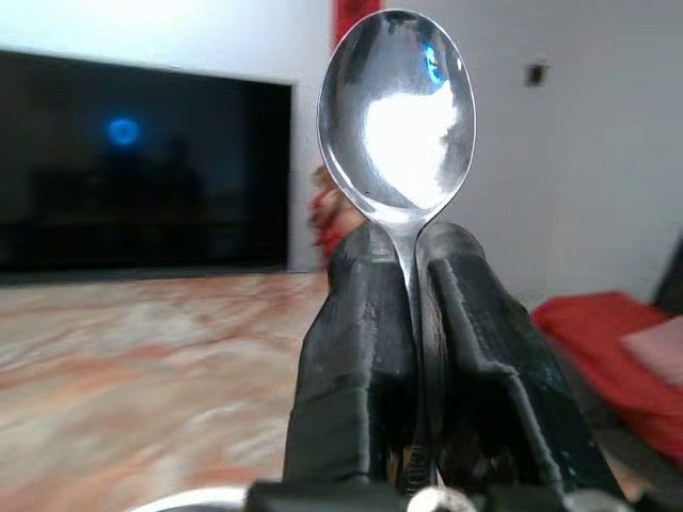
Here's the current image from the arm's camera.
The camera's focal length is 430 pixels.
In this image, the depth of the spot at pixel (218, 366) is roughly 527 millimeters.
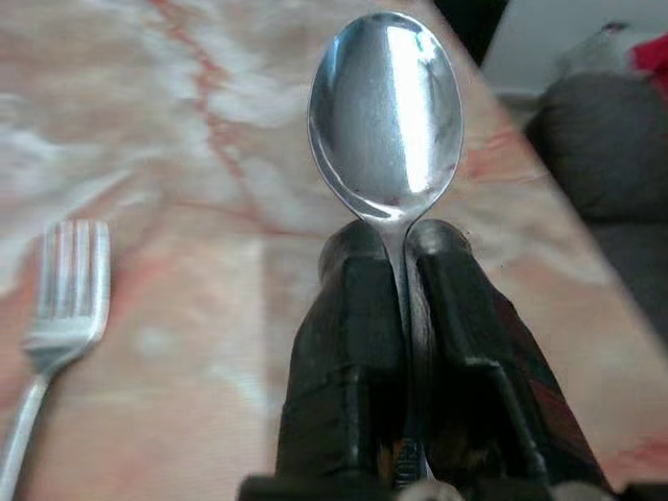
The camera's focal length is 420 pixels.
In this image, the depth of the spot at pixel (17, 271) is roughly 162 millimeters.
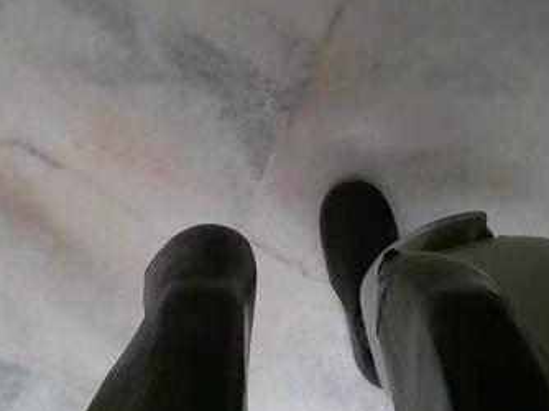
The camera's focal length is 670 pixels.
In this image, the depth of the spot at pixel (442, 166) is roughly 607 millimeters.
